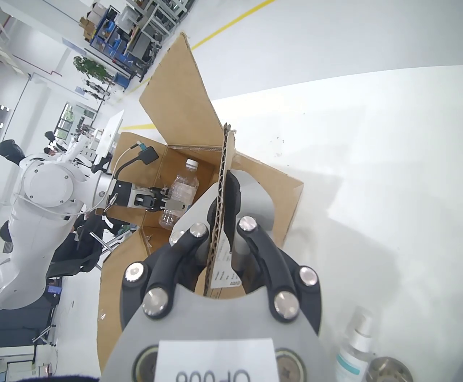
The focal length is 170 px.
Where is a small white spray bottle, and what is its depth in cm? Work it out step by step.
Pixel: (352, 358)
Endpoints: (343, 342), (369, 352)
Span in the image = sqrt((369 - 343)^2 + (352 - 342)^2) = 28 px
Physical span ≈ 3.5 cm
Distance from the camera = focal length * physical span / span in the image = 170 * 3.5 / 28 = 21.2 cm
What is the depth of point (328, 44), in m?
1.094
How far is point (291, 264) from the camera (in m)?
0.073
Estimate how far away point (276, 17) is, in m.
1.547
